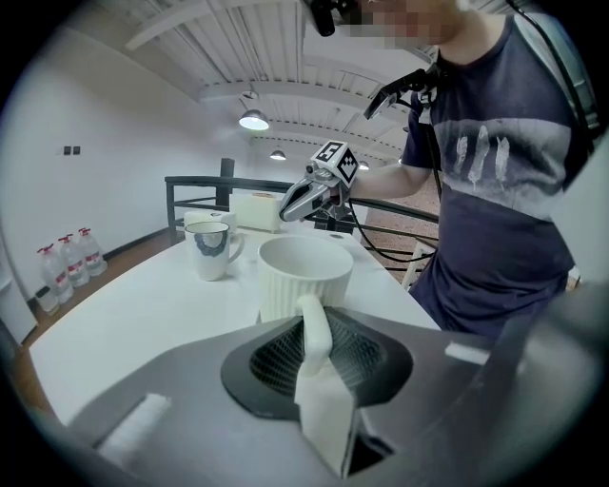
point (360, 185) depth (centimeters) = 32.6
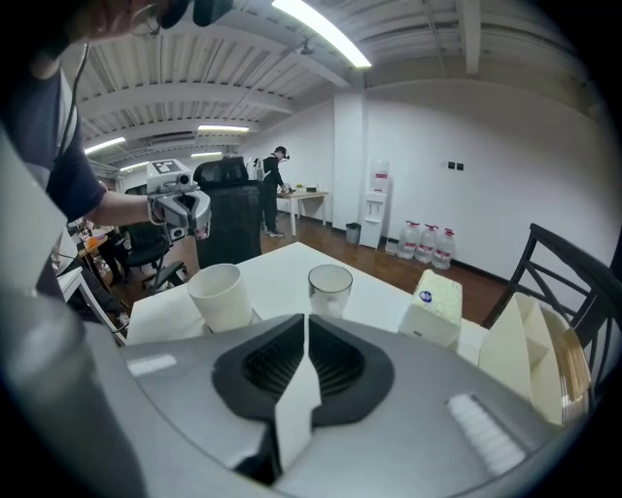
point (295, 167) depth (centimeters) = 296.4
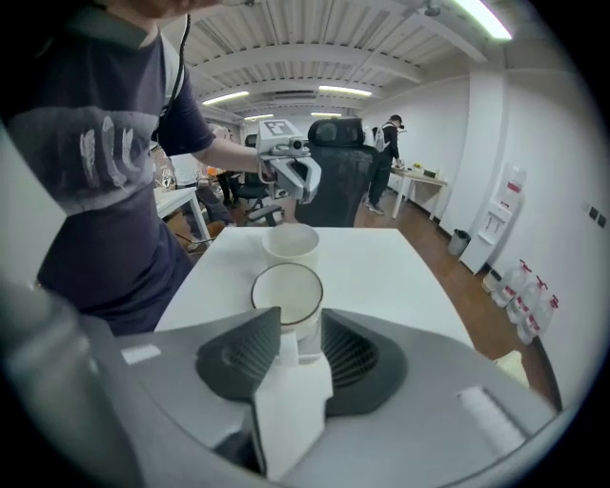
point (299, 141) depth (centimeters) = 24.3
